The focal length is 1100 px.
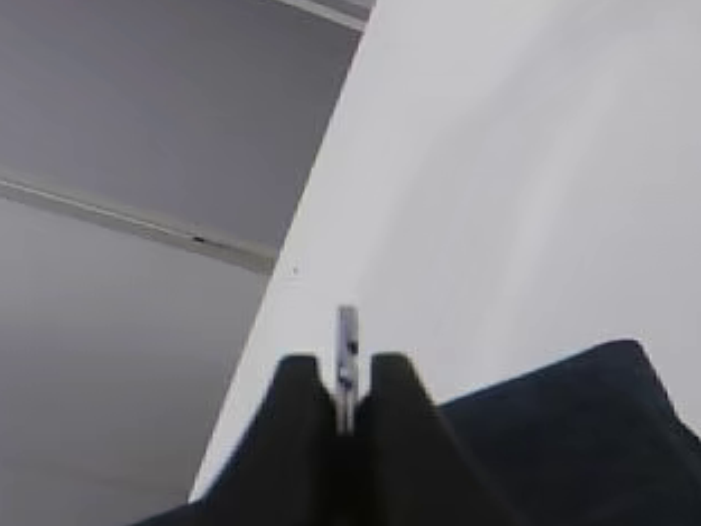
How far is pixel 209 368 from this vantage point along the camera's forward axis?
1.123m

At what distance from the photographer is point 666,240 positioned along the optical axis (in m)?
0.383

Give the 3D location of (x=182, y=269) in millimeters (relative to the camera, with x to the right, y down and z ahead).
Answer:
(-166, 6, 1088)

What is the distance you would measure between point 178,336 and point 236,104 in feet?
0.787

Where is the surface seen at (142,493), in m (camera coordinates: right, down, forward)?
(-0.209, 0.231, 1.124)

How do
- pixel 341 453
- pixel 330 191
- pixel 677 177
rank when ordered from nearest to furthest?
pixel 341 453 < pixel 677 177 < pixel 330 191

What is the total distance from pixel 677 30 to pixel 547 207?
0.300ft

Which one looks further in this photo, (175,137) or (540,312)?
(175,137)

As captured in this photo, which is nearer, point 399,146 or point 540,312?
point 540,312

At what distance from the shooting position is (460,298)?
50.9cm

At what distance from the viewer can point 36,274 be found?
1039 mm

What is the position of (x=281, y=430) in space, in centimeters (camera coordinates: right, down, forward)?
(-0.6, 1.5, 9.9)

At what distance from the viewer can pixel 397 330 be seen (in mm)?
563

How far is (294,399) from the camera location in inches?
4.11

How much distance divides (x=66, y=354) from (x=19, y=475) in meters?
0.125

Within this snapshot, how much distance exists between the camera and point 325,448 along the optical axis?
9.7cm

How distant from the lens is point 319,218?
71.5cm

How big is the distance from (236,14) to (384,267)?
53.2 centimetres

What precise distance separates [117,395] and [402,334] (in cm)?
60.6

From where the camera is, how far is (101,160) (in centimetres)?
103.1

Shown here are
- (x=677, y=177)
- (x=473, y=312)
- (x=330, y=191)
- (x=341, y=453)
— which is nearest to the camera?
(x=341, y=453)

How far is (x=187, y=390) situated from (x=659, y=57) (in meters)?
0.789

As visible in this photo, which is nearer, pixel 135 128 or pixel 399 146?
pixel 399 146
